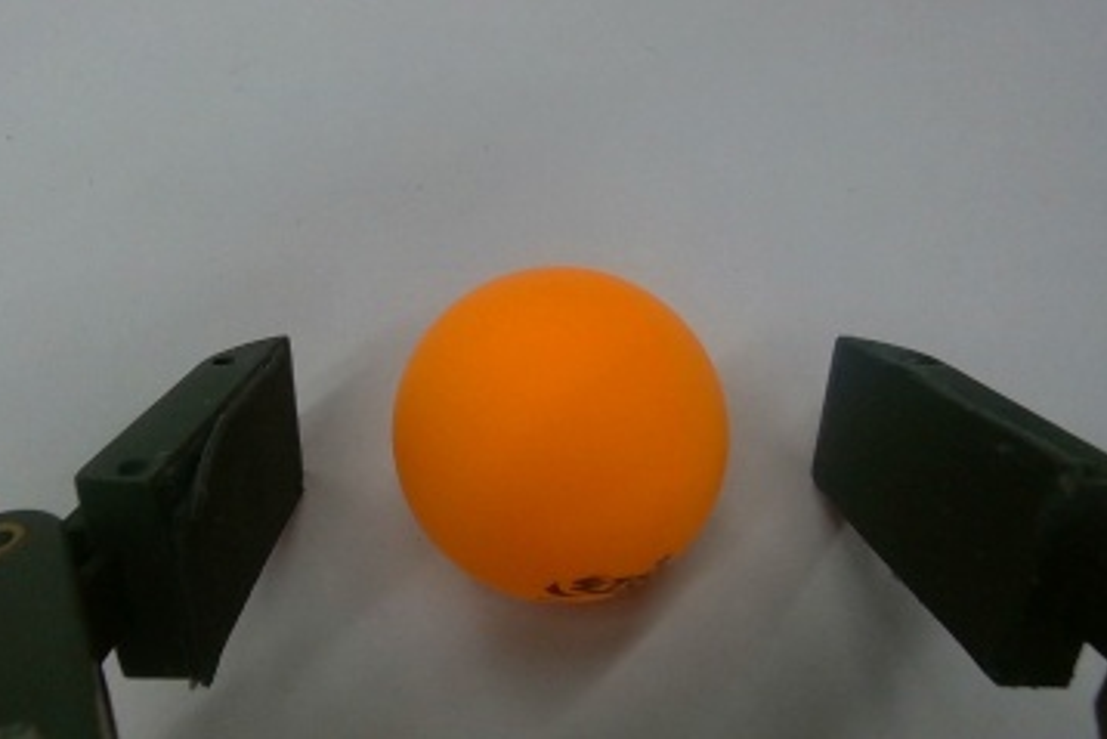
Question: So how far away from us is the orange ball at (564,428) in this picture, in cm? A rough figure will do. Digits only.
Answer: 7

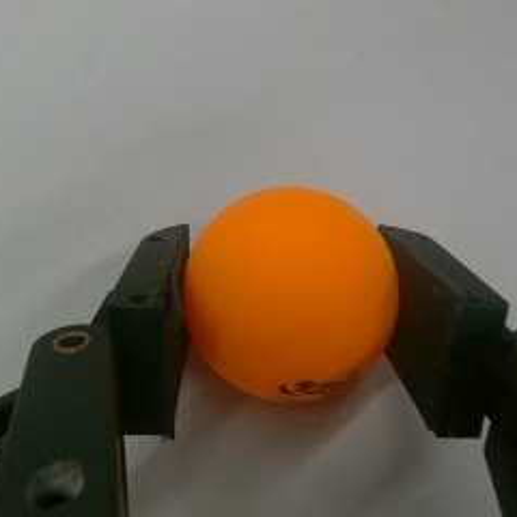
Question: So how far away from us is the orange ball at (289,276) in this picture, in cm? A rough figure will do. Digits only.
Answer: 7

